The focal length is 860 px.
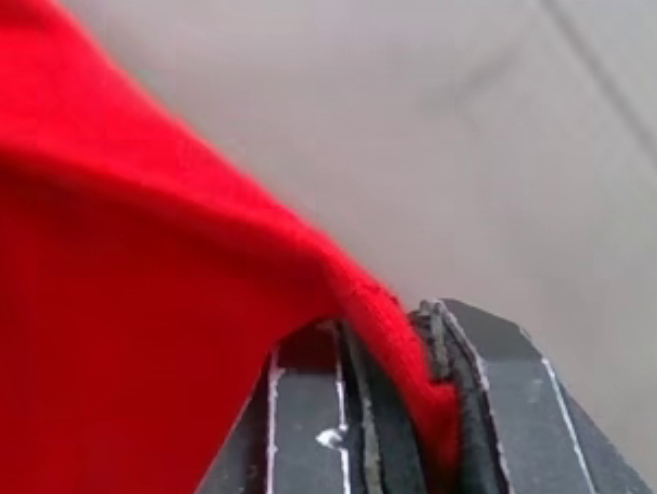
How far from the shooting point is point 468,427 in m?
0.071

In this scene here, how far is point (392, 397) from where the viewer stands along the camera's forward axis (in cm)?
7.4

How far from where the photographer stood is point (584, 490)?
6.4cm

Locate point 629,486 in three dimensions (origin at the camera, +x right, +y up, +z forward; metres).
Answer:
(0.023, -0.018, 0.065)

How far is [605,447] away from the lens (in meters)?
0.068

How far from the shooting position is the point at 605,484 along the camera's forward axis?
0.213 feet

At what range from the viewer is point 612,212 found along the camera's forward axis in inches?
5.72

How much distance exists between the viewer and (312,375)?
7.4 centimetres

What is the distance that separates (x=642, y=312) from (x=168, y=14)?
9.6cm

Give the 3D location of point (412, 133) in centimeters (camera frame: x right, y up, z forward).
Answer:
(1.5, 2.0, 14.8)

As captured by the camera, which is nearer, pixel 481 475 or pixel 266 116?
pixel 481 475

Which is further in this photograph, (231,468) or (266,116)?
(266,116)

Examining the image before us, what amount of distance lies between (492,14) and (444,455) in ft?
0.349

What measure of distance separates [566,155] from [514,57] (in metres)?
0.021

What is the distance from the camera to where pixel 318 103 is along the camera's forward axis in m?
0.148

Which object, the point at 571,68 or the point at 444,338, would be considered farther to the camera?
the point at 571,68

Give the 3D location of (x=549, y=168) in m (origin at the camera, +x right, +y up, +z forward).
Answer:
(0.038, 0.014, 0.148)

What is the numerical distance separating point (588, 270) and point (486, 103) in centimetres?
3.4

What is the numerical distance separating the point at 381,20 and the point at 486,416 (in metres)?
0.102

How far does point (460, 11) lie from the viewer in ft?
0.515

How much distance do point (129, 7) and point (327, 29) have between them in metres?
0.036
